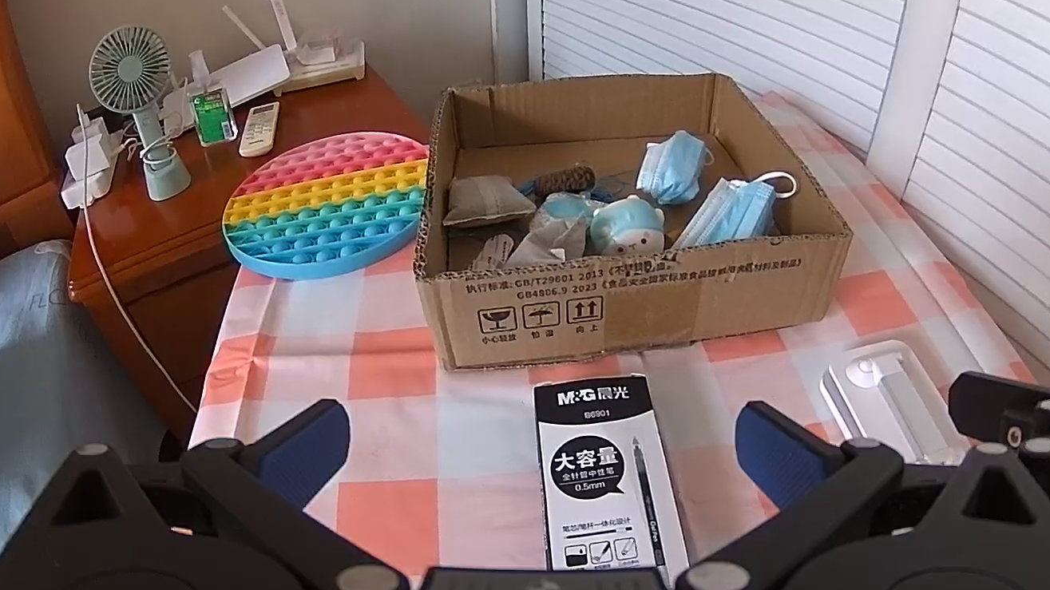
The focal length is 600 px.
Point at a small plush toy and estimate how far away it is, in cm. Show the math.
Pixel: (628, 228)
Endpoints: (589, 227), (663, 223)
Apparent size = √((663 - 589)² + (227 - 223)²) = 74 px
Physical size ≈ 4.7 cm
Distance = focal length · physical size / apparent size = 600 · 4.7 / 74 = 38.1 cm
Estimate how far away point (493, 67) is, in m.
1.144
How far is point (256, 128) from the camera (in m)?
0.697
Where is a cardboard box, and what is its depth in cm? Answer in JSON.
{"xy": [634, 288], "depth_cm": 32.5}
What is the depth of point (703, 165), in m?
0.452
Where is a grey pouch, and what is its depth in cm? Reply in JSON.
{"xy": [488, 202], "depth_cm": 40.7}
